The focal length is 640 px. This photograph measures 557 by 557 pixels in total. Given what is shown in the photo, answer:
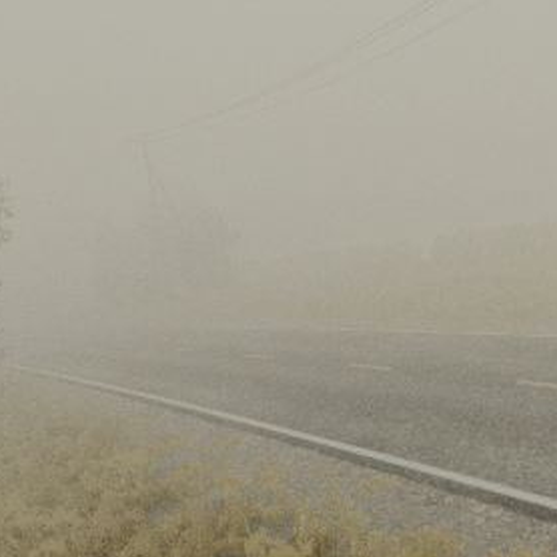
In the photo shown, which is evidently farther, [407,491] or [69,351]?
[69,351]

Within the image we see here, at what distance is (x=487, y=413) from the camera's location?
445 inches

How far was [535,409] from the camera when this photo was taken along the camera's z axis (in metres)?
11.0

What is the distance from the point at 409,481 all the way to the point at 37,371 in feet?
71.1

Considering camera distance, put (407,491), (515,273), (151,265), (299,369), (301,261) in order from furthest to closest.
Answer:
1. (151,265)
2. (301,261)
3. (515,273)
4. (299,369)
5. (407,491)

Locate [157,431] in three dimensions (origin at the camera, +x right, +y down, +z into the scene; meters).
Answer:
(-2.93, 3.73, 15.40)

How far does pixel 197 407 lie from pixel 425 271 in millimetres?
20316

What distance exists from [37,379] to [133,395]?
902 centimetres

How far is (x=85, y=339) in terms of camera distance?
33.9 m

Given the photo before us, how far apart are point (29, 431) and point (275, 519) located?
1010 centimetres

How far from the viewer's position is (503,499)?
852cm

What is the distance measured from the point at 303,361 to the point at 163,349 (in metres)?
8.94

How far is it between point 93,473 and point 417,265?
979 inches

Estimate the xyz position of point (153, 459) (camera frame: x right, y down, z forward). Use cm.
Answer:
(-263, 384, 1339)

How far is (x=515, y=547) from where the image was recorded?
7.57 metres

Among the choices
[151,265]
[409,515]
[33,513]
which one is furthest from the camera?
[151,265]

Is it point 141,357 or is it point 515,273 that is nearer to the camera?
point 141,357

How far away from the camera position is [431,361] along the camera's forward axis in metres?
15.4

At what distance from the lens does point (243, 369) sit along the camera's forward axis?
61.8 feet
